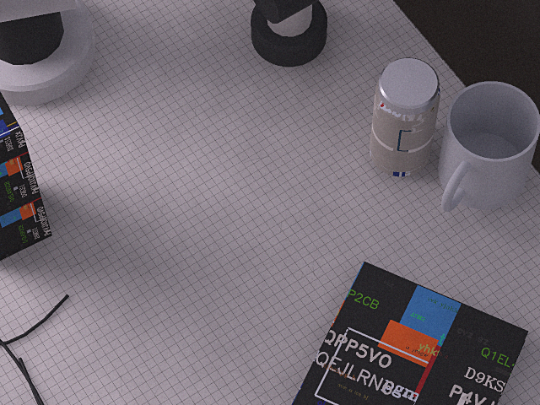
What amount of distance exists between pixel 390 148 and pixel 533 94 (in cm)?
37.1

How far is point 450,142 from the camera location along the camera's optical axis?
4.912ft

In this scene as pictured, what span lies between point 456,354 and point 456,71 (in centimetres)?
61.9

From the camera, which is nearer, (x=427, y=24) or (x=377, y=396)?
(x=377, y=396)

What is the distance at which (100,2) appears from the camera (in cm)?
167.7

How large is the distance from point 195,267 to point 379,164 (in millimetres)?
209

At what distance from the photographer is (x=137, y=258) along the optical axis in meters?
1.536

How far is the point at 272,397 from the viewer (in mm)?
1468

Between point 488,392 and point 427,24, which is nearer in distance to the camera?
point 488,392

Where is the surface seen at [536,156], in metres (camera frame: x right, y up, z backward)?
(0.321, 0.056, -1.918)

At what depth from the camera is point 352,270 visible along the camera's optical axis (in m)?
1.529

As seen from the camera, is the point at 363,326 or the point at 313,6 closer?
the point at 363,326

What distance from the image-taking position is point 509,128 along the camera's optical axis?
1.570m

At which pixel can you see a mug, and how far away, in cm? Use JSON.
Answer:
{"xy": [489, 134], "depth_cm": 159.4}

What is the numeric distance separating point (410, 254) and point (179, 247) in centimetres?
22.4

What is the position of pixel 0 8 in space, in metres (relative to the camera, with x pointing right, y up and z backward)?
(-0.253, 0.182, -1.489)

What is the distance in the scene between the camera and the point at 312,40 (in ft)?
5.288

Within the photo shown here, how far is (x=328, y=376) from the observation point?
145.2cm
